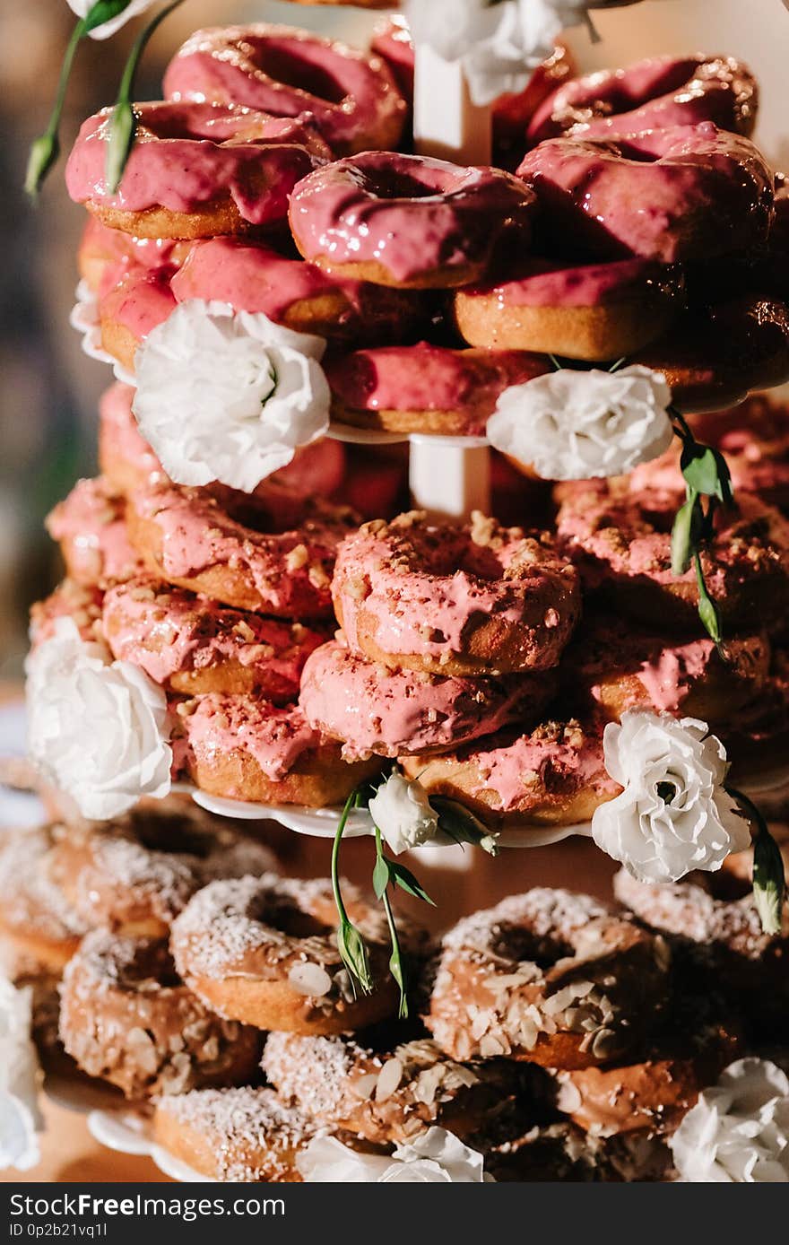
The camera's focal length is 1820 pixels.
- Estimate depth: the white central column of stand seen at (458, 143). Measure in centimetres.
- around 61 cm
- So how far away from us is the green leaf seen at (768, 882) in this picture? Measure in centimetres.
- around 60 cm
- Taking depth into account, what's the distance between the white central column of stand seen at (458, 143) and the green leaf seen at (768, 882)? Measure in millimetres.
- around 267 mm
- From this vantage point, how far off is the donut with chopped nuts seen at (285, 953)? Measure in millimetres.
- around 641 mm
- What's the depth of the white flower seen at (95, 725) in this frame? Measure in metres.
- around 0.61 m
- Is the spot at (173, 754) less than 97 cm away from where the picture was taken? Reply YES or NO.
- YES
